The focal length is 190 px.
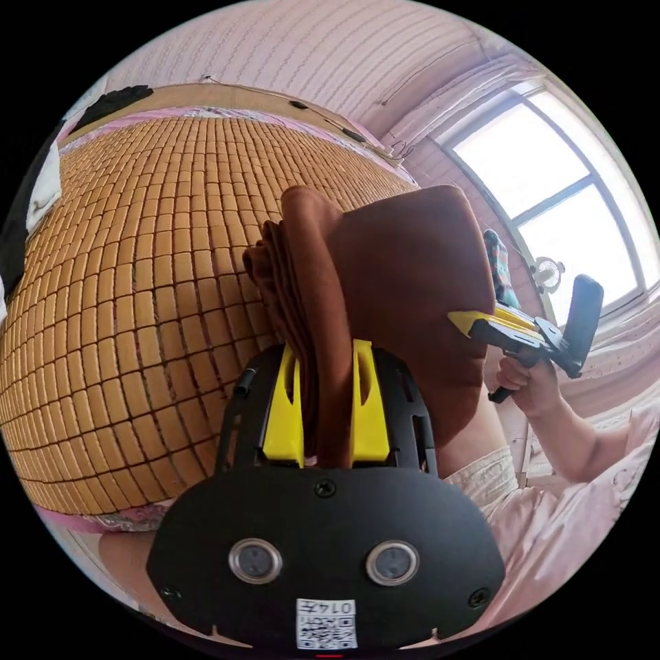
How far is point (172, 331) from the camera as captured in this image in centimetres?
14.8

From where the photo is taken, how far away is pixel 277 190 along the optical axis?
286mm

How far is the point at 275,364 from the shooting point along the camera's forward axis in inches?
3.79

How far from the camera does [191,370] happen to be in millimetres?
151

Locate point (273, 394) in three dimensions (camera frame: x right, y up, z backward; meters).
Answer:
(-0.026, -0.026, -0.081)

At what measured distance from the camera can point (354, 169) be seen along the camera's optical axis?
50.2cm

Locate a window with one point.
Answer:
(550, 206)

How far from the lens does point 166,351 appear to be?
14.0cm

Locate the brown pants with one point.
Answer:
[405, 275]

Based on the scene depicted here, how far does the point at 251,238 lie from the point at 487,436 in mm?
509

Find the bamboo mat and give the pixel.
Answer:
(130, 289)

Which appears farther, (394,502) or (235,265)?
(235,265)

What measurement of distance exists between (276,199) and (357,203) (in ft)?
0.762

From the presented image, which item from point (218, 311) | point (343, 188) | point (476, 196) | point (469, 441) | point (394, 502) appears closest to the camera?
point (394, 502)

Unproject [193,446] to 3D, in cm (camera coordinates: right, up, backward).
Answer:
(-12.4, -9.9, -12.9)

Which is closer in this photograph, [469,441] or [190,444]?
[190,444]

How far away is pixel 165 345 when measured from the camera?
14.1cm

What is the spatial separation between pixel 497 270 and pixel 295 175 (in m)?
0.713

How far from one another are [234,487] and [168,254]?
0.778ft

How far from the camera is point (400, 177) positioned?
812 mm
